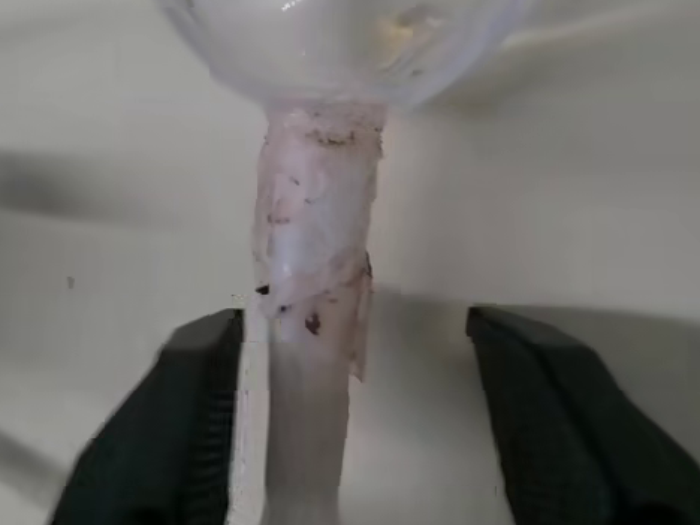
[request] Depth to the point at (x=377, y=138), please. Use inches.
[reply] About 3.7 inches
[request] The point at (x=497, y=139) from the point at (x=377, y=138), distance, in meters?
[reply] About 0.027 meters
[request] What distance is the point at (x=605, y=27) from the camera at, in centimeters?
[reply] About 10.5 centimeters
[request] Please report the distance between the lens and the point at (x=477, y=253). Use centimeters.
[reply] About 11.0 centimeters
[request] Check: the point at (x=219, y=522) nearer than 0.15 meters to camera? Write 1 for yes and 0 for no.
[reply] 1
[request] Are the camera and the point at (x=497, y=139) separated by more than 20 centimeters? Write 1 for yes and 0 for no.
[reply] 0
